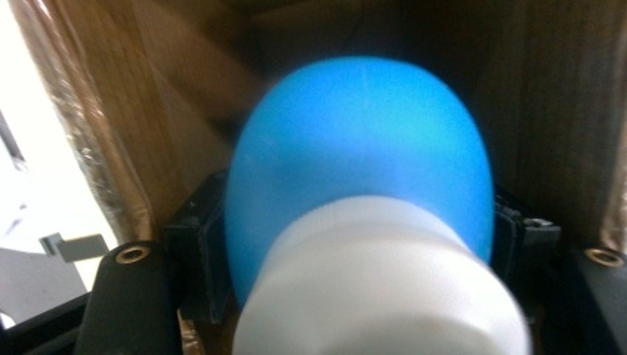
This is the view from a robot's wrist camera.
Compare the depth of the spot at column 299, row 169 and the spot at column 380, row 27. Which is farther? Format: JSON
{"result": "spot at column 380, row 27"}
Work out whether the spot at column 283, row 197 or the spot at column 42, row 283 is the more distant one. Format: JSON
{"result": "spot at column 42, row 283"}
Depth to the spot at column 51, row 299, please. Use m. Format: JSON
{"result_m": 1.130}
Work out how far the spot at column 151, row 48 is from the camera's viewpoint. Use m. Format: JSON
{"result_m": 0.072}
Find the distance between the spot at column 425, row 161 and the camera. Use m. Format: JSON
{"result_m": 0.071}
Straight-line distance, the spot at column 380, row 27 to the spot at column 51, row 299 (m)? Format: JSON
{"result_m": 1.449}
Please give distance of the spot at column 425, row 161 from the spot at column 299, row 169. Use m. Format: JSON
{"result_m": 0.028}
